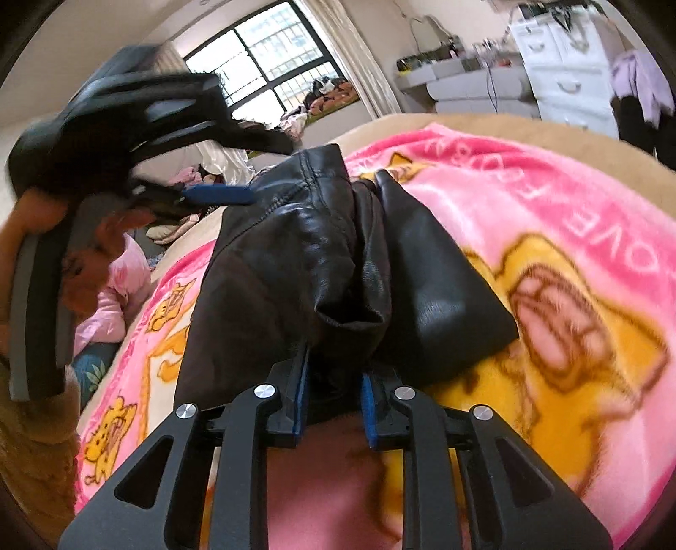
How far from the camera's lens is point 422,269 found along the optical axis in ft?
0.492

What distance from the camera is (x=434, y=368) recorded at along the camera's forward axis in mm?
122

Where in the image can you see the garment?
(275, 275)

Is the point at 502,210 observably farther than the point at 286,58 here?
No

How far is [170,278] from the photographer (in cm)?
76.4

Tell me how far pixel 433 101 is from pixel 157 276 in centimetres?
275.9

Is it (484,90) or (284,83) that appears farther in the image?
(284,83)

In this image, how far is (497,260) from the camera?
173 mm

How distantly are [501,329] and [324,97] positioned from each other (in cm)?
294.0

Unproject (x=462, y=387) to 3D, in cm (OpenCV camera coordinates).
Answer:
(6.7, 5.8, 11.6)

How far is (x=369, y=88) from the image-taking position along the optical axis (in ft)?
6.947

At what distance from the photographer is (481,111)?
3.978ft

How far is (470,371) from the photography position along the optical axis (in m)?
0.119

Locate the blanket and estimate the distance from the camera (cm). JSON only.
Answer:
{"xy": [549, 203], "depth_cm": 18.8}

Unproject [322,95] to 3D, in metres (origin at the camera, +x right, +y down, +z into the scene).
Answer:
(-0.152, -1.956, 2.284)

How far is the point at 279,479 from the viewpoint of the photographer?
0.410ft

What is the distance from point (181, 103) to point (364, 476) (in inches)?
7.88

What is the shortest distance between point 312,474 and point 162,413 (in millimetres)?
249

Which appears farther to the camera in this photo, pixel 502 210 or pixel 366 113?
pixel 366 113

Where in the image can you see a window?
(270, 63)
